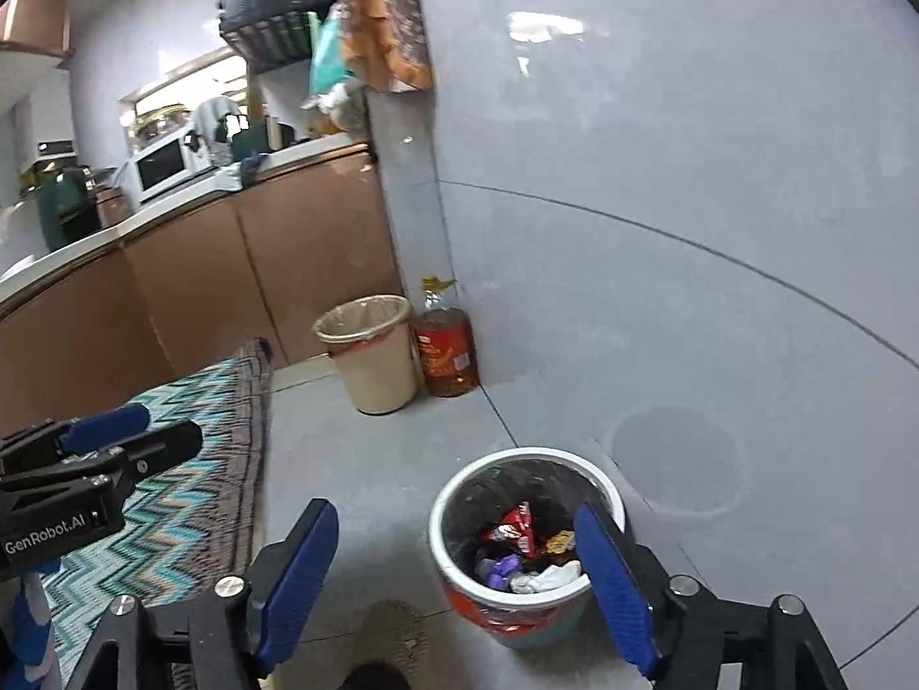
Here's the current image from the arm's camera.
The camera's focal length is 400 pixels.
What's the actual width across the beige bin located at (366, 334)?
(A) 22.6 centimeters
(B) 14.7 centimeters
(A)
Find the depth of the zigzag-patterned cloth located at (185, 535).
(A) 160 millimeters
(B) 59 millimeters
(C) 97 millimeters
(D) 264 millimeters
(D)
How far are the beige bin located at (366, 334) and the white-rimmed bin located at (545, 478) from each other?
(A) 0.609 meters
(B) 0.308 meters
(A)
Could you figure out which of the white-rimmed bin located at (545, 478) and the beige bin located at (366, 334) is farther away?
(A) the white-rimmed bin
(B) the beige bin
(B)
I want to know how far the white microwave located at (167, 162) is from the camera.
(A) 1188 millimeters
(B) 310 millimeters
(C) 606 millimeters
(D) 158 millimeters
(A)
